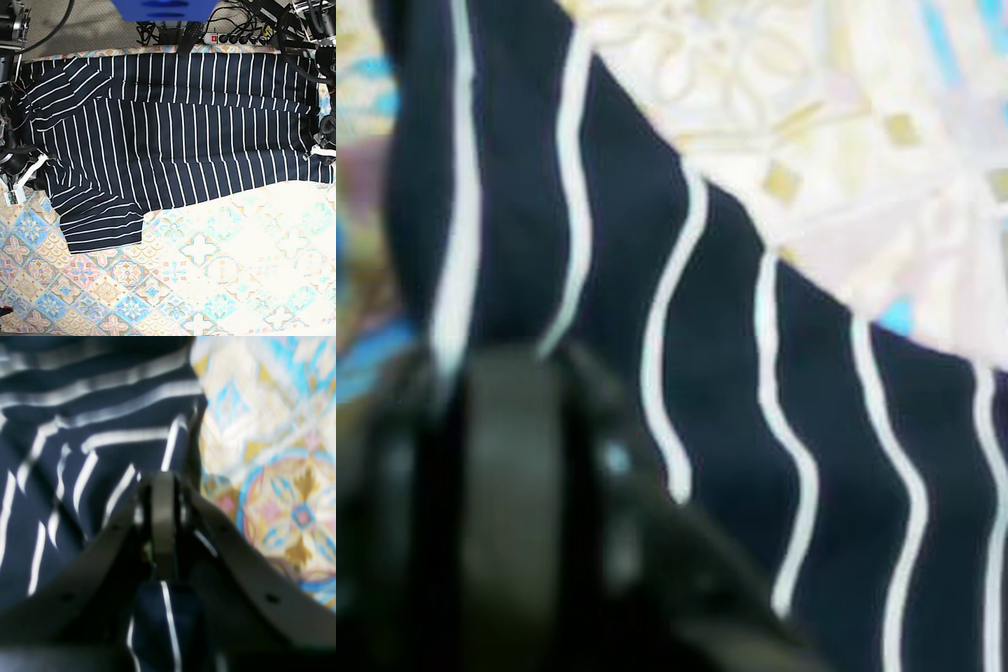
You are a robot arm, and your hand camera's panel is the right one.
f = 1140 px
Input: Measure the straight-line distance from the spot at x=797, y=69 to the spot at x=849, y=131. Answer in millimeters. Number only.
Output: 15
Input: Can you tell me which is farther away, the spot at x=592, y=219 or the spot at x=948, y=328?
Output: spot at x=948, y=328
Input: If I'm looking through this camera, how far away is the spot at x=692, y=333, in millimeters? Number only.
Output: 195
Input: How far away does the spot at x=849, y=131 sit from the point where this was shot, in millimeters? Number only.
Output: 237
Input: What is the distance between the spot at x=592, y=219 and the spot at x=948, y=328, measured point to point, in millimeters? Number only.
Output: 80
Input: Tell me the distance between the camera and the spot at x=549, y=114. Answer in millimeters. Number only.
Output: 190
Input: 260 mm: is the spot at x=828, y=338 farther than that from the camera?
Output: No.
